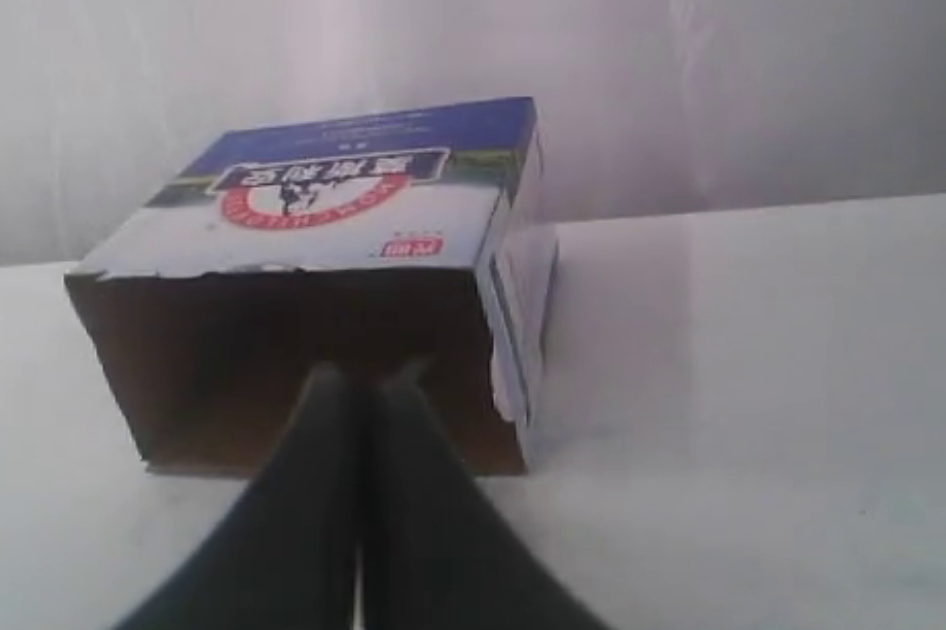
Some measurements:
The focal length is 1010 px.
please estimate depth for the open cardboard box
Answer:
20.9 inches
